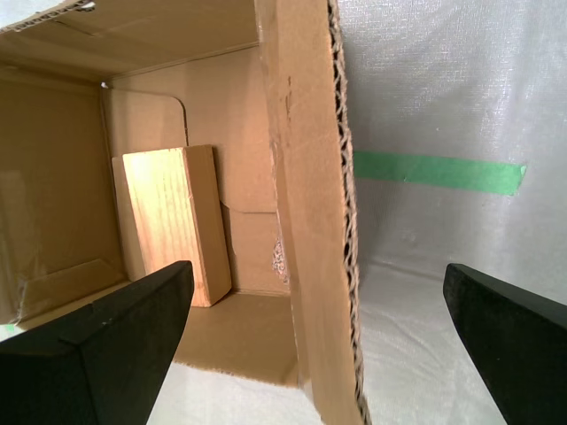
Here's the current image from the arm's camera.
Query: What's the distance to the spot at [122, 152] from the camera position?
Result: It's 31.7 cm away.
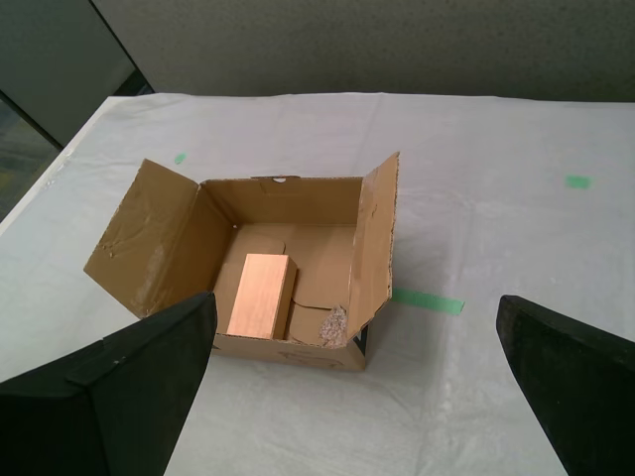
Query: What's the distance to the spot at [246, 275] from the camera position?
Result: It's 49.1 cm away.
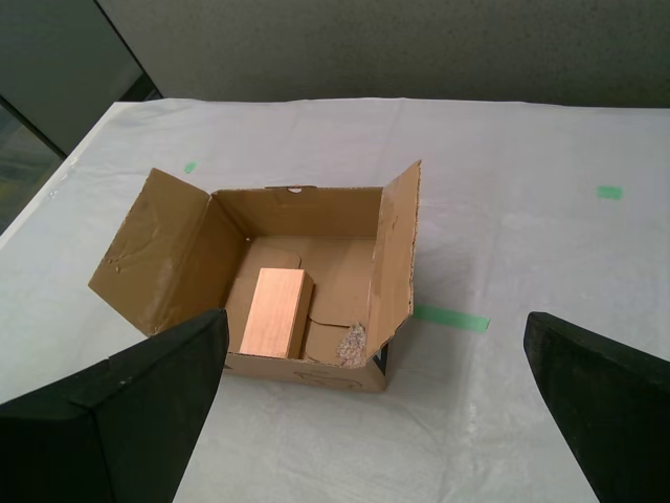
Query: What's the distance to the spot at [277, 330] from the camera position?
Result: It's 46.0 cm away.
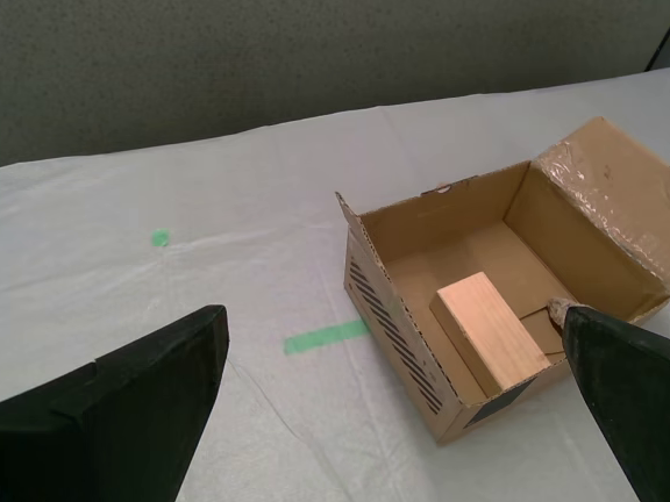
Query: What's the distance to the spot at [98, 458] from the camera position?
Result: It's 6.3 cm away.
